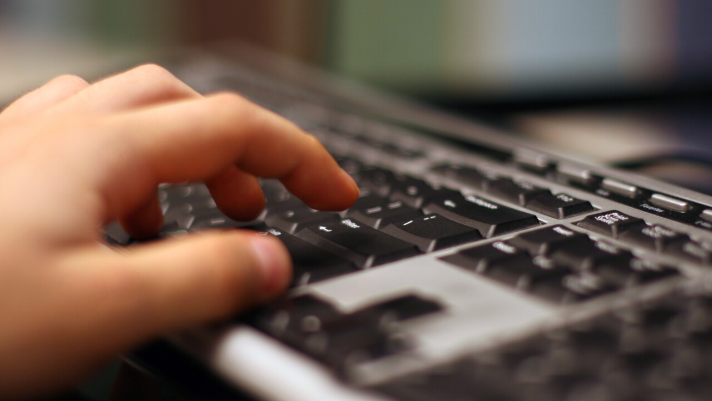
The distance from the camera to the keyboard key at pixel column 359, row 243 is 27 cm.
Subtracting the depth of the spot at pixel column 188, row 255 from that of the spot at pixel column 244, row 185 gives 7 cm.
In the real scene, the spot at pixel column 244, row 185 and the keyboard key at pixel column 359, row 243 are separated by 5 cm, point to point.
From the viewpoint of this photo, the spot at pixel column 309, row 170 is 31 cm away.
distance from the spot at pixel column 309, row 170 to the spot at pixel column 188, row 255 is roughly 8 cm
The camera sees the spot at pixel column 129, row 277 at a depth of 23 cm.
